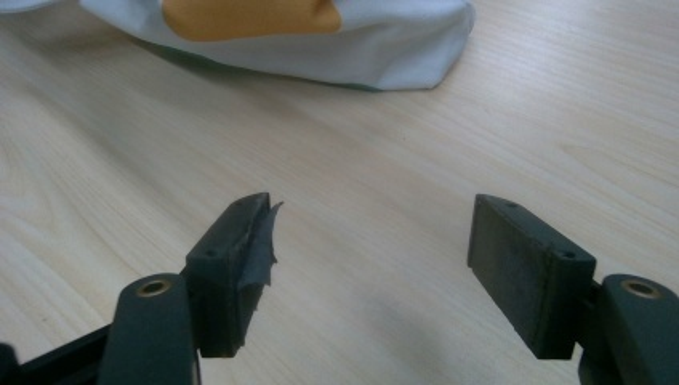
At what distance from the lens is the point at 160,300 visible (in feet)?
0.200

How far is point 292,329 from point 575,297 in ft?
0.328

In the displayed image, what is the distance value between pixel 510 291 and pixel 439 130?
0.127m

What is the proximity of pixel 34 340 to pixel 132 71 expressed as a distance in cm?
17.3

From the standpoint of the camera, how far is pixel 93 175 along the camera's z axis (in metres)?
0.187

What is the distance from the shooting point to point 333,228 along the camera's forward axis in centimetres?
16.2

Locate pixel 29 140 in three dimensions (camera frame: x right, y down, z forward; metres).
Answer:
(-0.182, -0.030, 0.204)

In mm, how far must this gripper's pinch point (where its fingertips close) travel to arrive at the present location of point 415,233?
54

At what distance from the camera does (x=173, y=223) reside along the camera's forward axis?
167 millimetres

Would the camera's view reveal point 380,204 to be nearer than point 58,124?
Yes

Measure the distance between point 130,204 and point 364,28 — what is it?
14.6 cm

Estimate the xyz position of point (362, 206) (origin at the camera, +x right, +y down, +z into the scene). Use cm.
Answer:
(1.1, 0.7, 16.8)

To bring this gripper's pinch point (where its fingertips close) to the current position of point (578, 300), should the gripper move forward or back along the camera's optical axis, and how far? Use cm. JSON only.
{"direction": "back", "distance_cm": 4.4}

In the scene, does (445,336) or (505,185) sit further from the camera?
(505,185)

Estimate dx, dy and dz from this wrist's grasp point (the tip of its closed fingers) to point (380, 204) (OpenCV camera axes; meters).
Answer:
(0.011, -0.001, 0.055)

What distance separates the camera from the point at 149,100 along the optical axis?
219mm

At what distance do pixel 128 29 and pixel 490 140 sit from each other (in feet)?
0.706

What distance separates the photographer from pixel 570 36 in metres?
0.239

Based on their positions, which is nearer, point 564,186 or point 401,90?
point 564,186

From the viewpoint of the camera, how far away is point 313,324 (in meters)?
0.137

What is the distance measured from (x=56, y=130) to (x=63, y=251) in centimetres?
8.9

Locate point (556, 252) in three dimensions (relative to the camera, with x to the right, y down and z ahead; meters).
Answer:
(0.043, 0.012, 0.068)

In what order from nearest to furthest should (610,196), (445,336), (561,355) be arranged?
(561,355) < (445,336) < (610,196)

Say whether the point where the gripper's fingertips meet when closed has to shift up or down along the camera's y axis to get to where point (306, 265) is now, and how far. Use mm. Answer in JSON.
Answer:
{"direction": "down", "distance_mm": 25}

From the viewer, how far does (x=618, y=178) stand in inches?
6.72

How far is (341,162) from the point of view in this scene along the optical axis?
0.183 meters

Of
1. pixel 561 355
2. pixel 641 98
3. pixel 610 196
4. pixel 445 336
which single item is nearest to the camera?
pixel 561 355
